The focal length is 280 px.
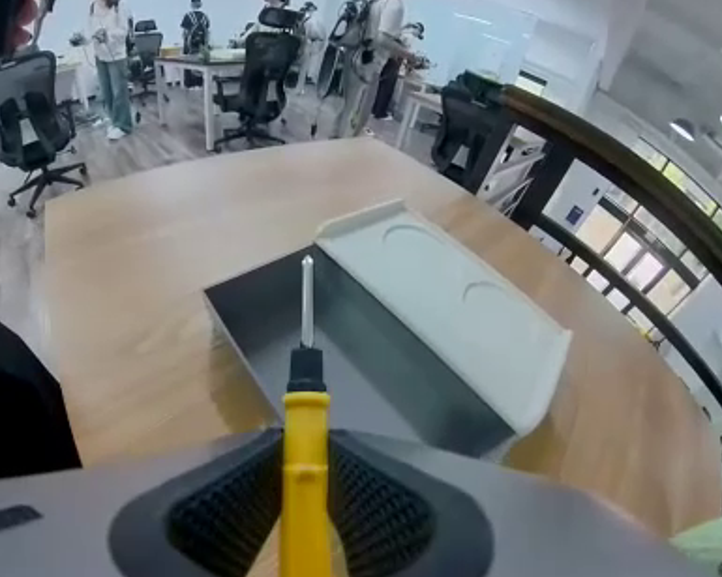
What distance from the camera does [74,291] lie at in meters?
0.211

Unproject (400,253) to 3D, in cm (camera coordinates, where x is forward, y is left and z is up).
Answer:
(28.7, -4.0, 3.5)

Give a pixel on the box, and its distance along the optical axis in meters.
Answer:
(340, 347), 0.272 meters

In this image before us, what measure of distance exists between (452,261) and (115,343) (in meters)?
0.347

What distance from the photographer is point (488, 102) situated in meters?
1.531

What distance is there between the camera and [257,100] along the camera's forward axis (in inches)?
74.40

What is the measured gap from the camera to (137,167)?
1742mm

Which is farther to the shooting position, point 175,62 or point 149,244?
point 175,62

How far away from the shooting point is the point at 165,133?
228.0 cm

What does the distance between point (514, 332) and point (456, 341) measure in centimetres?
6.8

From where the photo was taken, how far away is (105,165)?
166.8cm

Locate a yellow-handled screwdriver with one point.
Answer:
(304, 512)

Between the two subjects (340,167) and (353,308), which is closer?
(353,308)

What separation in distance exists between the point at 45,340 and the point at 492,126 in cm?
261.7

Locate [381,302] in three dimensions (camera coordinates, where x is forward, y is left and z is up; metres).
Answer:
(0.246, -0.018, -0.012)

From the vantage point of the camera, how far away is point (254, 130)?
237.8 centimetres

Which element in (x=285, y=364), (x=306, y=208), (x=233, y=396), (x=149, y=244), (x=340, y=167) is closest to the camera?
(x=233, y=396)

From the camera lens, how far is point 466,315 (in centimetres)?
25.3

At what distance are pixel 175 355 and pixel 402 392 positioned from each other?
0.693 ft
